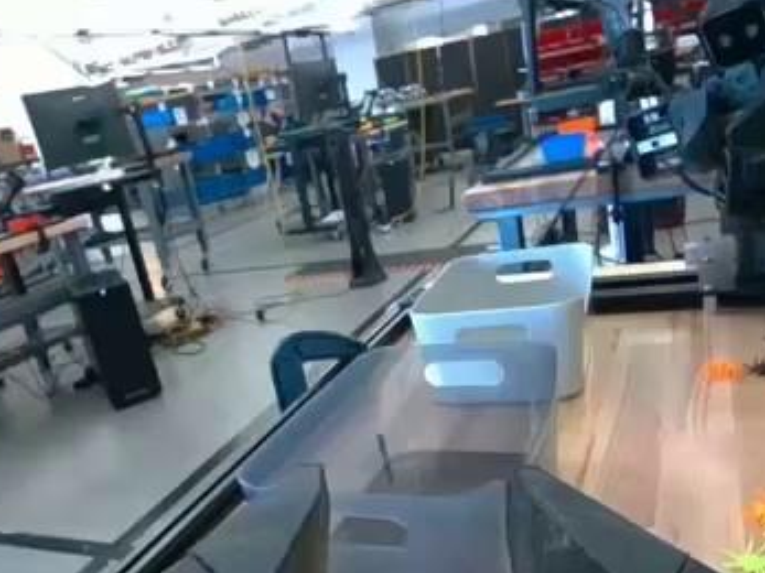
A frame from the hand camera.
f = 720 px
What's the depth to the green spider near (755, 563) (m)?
The green spider near (755, 563) sits about 0.350 m away.
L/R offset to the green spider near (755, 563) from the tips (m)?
Should be 0.184 m right.
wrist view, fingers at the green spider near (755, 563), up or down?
In the picture, down.
